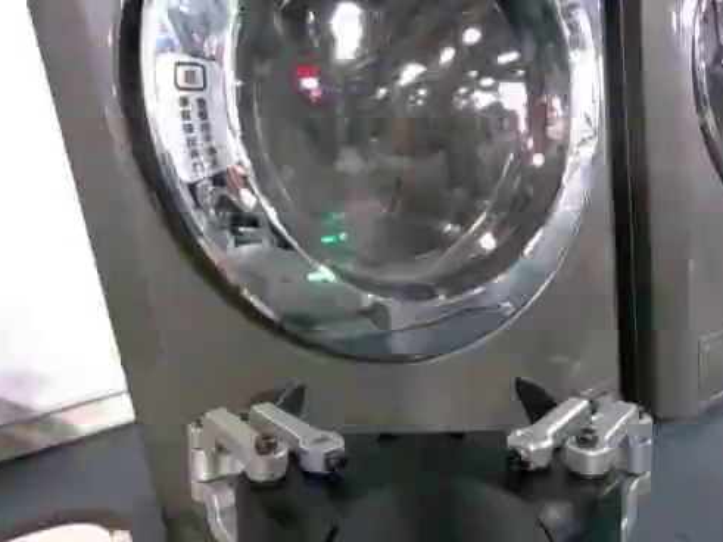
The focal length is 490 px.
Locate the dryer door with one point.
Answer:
[379, 164]

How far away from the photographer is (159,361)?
1.690 feet

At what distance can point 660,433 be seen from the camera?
0.789 metres

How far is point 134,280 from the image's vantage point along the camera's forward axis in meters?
0.501

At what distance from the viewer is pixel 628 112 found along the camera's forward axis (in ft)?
2.462

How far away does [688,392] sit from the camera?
0.798 m

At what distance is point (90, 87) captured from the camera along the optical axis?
0.464 metres

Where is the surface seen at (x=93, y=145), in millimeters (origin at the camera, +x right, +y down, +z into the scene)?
(-256, -121, 478)

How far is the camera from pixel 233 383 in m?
0.543

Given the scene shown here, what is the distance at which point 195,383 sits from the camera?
0.527 meters

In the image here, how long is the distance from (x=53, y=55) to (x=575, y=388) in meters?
0.813

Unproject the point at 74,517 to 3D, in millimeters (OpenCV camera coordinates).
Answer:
(-275, 237, 479)
